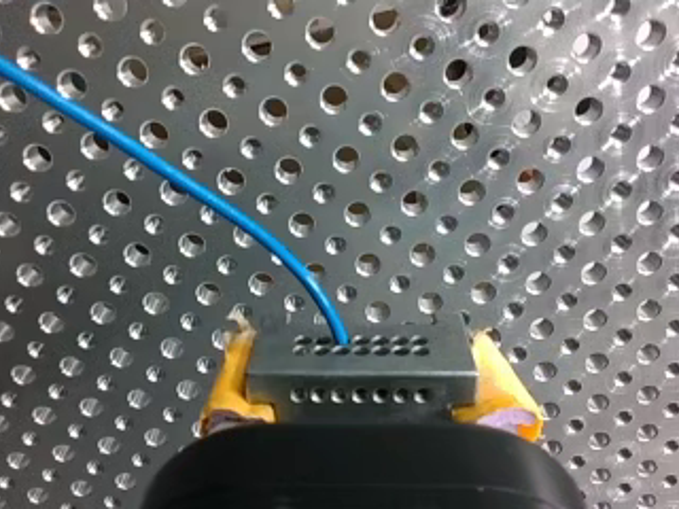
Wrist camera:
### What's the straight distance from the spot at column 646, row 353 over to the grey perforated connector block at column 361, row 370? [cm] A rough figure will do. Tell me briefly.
They're about 18 cm apart.

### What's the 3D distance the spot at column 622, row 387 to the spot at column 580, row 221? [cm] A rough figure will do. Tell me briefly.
I'd say 8 cm.

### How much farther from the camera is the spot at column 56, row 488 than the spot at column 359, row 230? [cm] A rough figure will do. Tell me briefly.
About 5 cm further away.

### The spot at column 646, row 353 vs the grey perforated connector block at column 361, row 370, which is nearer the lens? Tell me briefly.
The grey perforated connector block at column 361, row 370, by the look of it.

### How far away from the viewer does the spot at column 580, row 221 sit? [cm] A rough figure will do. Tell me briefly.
23 cm from the camera.

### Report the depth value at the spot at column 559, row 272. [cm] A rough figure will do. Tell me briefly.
Roughly 23 cm.

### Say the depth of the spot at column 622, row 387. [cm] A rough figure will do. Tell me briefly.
Maybe 25 cm.

